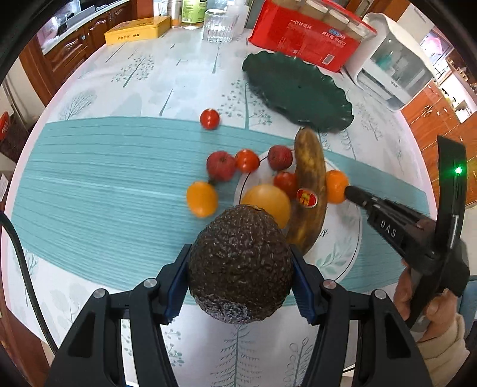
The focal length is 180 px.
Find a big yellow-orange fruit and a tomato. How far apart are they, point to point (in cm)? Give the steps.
Big yellow-orange fruit: pixel (268, 199), depth ≈ 16.8 cm
Tomato: pixel (209, 119), depth ≈ 21.6 cm
Offset across the image ≈ 12.2 cm
Depth offset = 21.6 - 16.8 = 4.8 cm
Distance = sqrt(offset across the image^2 + depth offset^2) = sqrt(12.2^2 + 4.8^2) = 13.1 cm
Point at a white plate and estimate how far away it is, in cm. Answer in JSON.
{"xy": [343, 238], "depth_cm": 22.6}
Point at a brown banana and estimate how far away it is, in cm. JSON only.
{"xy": [310, 179], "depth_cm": 17.5}
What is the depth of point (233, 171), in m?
0.20
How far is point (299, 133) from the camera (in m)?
0.17
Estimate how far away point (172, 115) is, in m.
0.23
